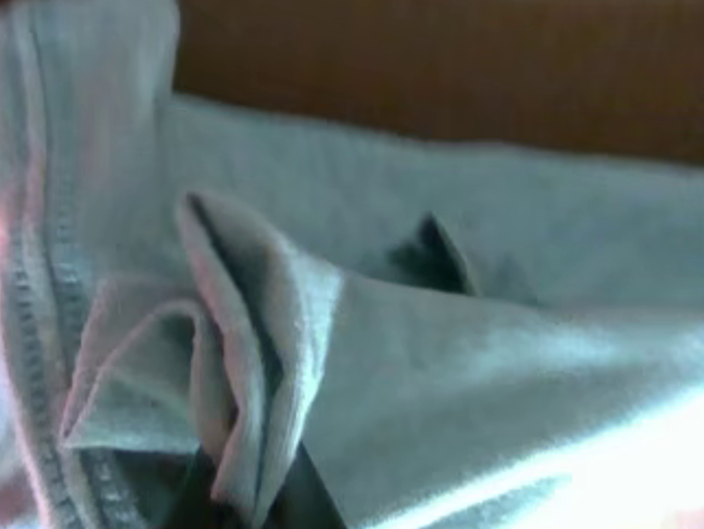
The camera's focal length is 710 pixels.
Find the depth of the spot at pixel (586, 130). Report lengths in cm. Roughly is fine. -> 25 cm
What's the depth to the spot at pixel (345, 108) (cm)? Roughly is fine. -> 21 cm
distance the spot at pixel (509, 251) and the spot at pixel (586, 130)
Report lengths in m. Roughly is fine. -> 0.05 m
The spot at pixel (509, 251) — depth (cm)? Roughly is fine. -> 24 cm
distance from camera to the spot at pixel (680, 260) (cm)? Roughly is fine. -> 26 cm
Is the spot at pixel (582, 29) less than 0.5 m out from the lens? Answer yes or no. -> yes
